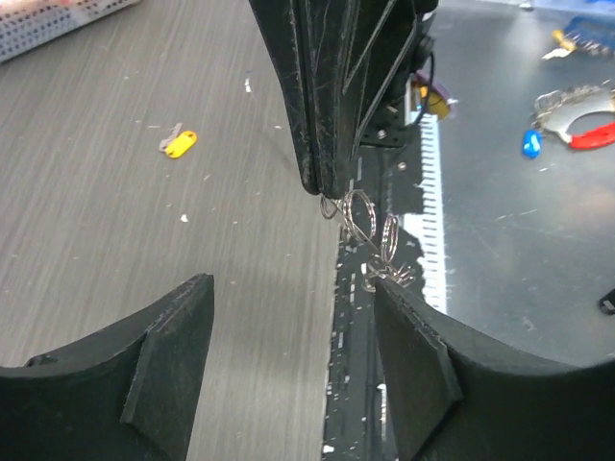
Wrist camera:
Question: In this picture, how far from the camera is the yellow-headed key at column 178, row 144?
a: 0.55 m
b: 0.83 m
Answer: a: 0.55 m

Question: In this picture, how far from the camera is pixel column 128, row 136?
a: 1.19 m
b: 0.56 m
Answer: b: 0.56 m

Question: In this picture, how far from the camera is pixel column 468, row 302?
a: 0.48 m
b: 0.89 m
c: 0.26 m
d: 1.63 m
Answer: a: 0.48 m

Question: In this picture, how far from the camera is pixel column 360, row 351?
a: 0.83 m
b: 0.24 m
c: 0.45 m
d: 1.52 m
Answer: c: 0.45 m

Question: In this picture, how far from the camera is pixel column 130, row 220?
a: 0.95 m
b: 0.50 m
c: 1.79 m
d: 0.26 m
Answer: b: 0.50 m

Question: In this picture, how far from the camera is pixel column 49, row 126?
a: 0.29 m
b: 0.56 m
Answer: b: 0.56 m

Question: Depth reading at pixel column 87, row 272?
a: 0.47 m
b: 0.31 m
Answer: a: 0.47 m

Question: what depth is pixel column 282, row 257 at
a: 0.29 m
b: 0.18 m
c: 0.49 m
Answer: c: 0.49 m

